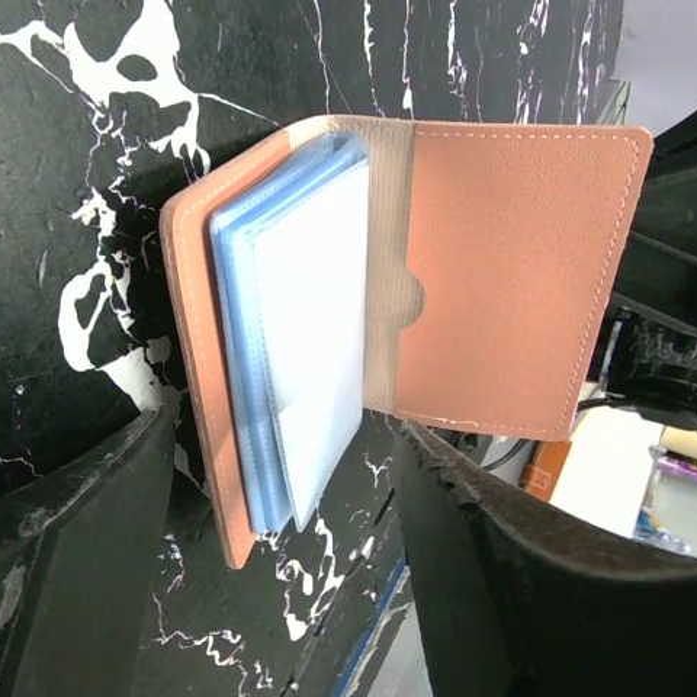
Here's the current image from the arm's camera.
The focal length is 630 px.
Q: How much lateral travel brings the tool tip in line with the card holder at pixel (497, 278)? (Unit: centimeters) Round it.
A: 6 centimeters to the right.
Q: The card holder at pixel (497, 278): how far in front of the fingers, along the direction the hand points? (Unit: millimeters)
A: Roughly 49 millimeters.
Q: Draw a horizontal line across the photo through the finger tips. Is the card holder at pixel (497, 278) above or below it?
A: Above.
